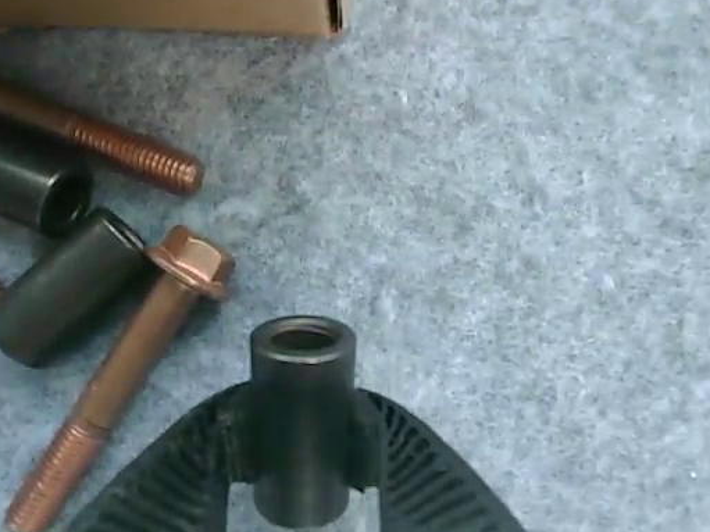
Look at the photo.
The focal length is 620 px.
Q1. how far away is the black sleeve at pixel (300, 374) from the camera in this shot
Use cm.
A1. 10.3cm

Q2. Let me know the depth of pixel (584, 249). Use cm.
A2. 14.0cm

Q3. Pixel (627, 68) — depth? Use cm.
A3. 14.4cm

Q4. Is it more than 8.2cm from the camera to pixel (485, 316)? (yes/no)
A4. Yes

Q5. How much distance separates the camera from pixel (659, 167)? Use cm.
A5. 14.1cm

